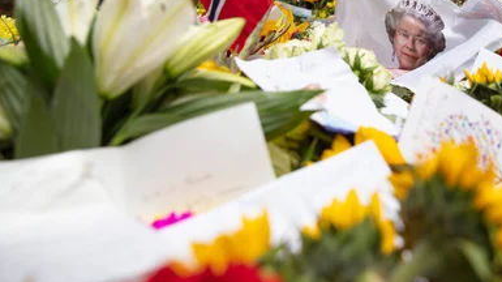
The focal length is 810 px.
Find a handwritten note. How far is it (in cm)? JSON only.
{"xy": [327, 77], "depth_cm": 97.9}
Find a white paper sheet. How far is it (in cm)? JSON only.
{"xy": [292, 200], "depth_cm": 72.2}
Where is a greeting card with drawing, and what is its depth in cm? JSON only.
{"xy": [464, 127], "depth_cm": 84.4}
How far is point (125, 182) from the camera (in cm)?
70.7
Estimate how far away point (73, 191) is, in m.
0.650
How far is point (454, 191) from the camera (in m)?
0.612
